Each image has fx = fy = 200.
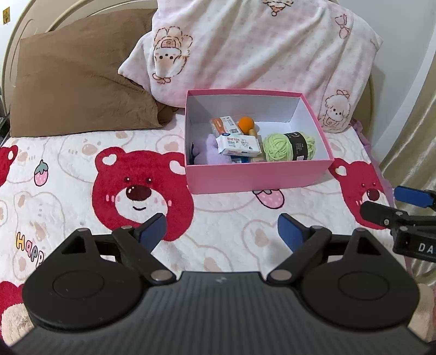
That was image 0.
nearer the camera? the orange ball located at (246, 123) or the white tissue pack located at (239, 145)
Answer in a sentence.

It's the white tissue pack.

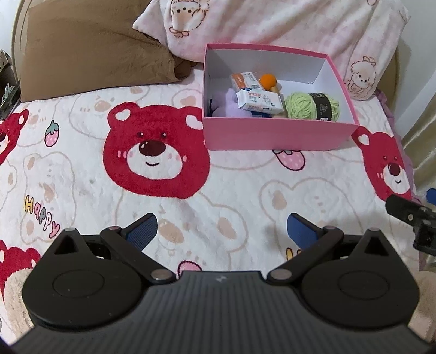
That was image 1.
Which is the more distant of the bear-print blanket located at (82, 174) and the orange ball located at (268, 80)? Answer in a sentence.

That's the orange ball.

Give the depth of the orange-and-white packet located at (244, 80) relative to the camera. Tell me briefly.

About 412 mm from the camera.

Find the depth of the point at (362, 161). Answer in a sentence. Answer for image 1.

It's about 384 mm away.

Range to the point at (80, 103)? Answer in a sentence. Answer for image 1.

I'd say 426 mm.

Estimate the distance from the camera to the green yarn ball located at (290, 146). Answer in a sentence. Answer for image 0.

I'd say 404 mm.

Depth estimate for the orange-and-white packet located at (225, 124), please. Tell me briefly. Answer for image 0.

Depth: 466 mm.

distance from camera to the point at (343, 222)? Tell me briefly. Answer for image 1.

331 mm, roughly.

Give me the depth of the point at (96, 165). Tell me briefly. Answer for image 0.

Estimated at 418 mm.

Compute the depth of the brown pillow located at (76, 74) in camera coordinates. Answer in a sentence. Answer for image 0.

The camera is 391 mm from the brown pillow located at (76, 74).

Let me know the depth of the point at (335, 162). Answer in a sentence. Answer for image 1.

The camera is 387 mm from the point at (335, 162).

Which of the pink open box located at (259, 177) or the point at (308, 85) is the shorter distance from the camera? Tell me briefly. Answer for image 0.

Looks like the pink open box located at (259, 177).

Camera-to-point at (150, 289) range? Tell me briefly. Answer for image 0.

Roughly 53 mm from the viewpoint.

